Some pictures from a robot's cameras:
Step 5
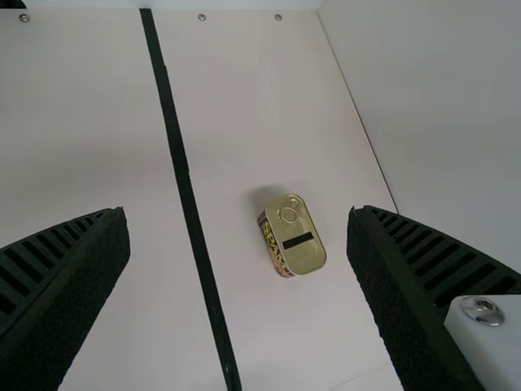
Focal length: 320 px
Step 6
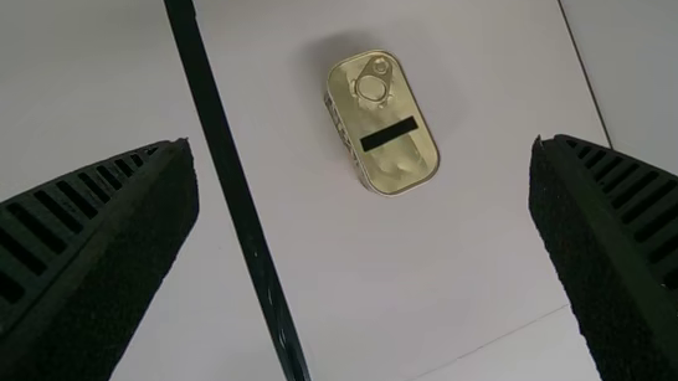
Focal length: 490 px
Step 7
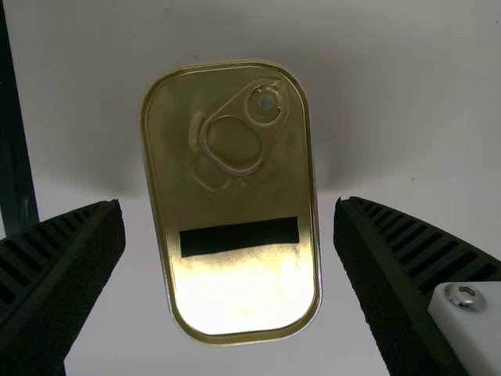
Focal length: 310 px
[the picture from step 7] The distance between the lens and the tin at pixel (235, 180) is 10.8 cm.
